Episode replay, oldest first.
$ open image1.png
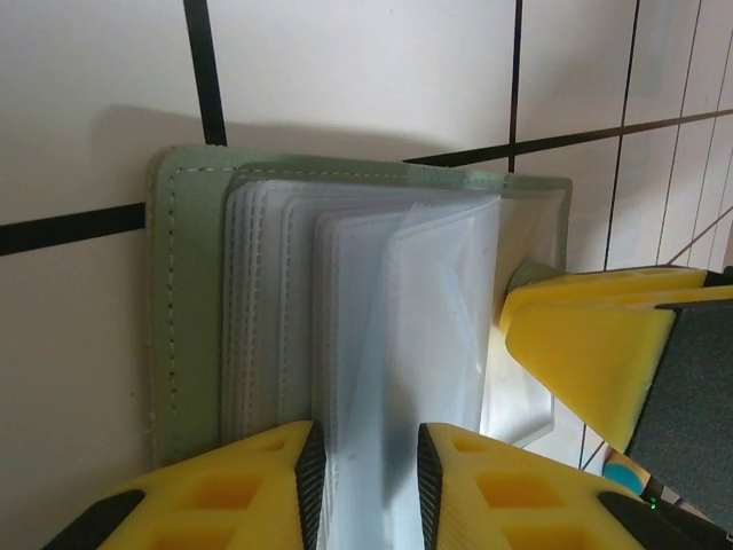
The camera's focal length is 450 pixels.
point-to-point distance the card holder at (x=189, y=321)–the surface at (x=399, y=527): 0.077 m
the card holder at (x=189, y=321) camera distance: 0.077 m
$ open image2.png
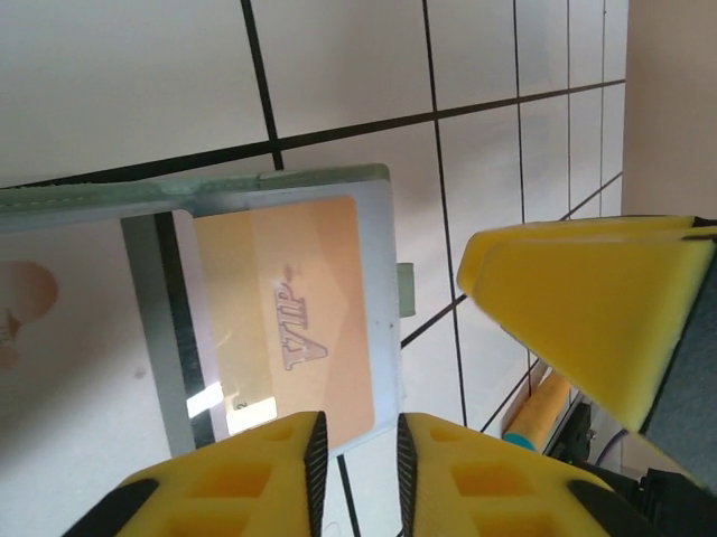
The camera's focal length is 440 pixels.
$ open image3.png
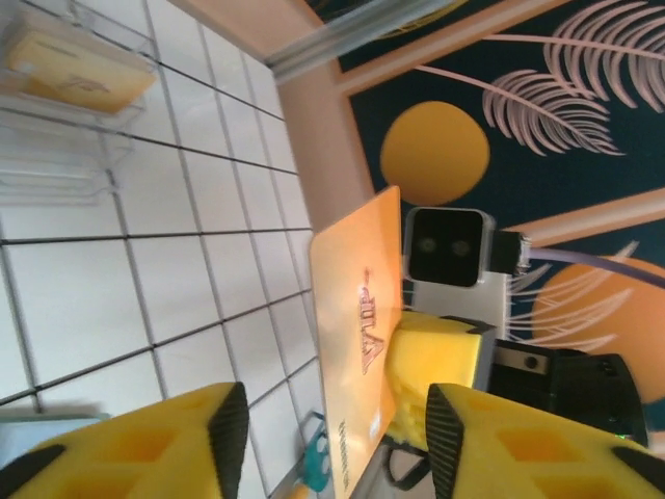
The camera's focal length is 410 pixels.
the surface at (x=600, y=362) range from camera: 0.229 m
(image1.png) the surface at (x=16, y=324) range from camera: 0.063 m
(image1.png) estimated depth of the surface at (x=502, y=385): 0.161 m
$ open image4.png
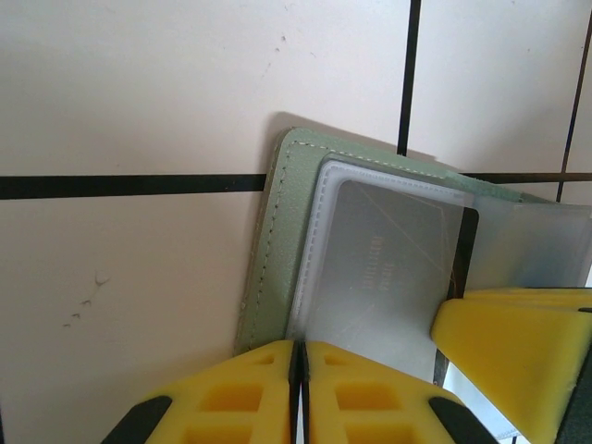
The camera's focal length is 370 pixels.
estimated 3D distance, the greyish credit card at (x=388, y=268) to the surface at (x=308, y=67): 0.059 m
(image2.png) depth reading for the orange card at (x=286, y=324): 0.139 m
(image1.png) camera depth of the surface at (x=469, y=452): 0.077 m
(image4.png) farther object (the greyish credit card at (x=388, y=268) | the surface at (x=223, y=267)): the greyish credit card at (x=388, y=268)
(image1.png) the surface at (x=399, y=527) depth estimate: 0.114 m
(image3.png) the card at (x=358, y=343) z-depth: 0.119 m
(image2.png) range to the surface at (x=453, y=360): 0.251 m
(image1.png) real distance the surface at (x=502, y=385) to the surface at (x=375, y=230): 0.098 m
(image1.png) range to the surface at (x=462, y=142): 0.125 m
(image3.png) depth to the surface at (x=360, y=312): 0.117 m
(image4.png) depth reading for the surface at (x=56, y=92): 0.062 m
